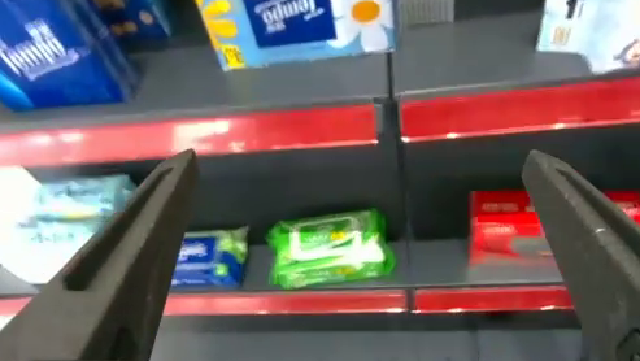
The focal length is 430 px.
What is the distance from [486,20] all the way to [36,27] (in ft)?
1.498

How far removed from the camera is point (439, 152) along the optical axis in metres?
0.690

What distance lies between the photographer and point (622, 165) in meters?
0.667

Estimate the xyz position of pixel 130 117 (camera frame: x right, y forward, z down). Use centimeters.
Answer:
(-19.7, 44.9, -6.5)

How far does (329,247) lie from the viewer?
68.4 centimetres

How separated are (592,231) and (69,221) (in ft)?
2.797

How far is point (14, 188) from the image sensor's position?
1.029 metres

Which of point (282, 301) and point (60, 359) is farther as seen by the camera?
point (282, 301)

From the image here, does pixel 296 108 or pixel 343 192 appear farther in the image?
pixel 343 192

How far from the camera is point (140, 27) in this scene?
0.555m

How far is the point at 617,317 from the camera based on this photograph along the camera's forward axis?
0.084m

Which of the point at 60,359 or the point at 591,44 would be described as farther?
the point at 591,44

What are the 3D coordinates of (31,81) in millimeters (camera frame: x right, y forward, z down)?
(-309, 465, -107)

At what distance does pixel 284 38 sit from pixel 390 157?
34.5 cm

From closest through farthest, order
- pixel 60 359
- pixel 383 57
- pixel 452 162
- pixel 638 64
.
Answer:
pixel 60 359 < pixel 638 64 < pixel 383 57 < pixel 452 162

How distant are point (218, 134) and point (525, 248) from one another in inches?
19.53

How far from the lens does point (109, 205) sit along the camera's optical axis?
2.513ft

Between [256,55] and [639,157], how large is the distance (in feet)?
2.007

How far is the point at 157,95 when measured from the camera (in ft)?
1.538

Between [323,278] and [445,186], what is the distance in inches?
10.07

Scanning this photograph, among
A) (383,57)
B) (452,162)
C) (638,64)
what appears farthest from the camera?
(452,162)

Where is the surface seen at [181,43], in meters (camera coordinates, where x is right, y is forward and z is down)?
(-0.176, 0.546, -0.174)

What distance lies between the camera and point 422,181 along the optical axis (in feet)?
2.359
